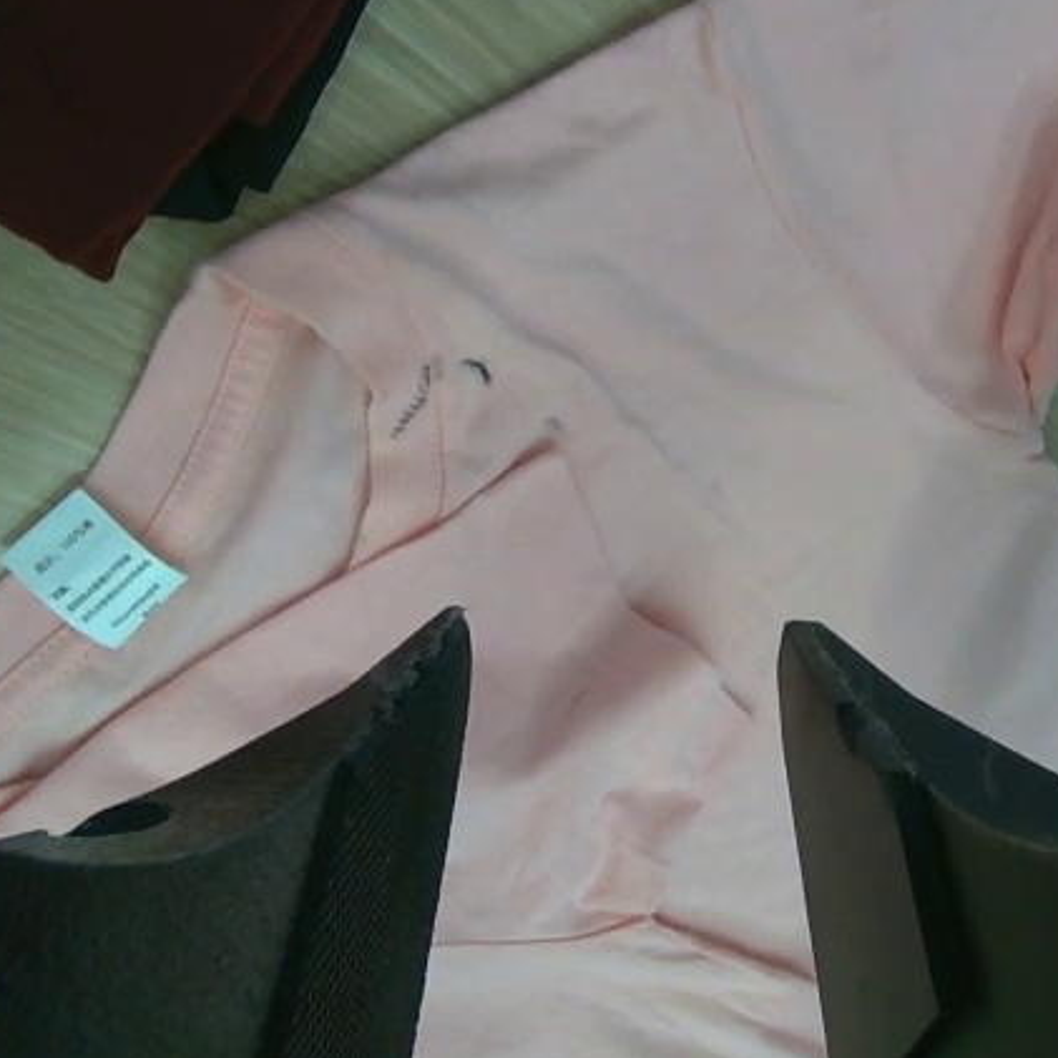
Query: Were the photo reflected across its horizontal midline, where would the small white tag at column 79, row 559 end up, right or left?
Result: left
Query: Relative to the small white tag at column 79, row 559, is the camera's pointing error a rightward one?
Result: yes
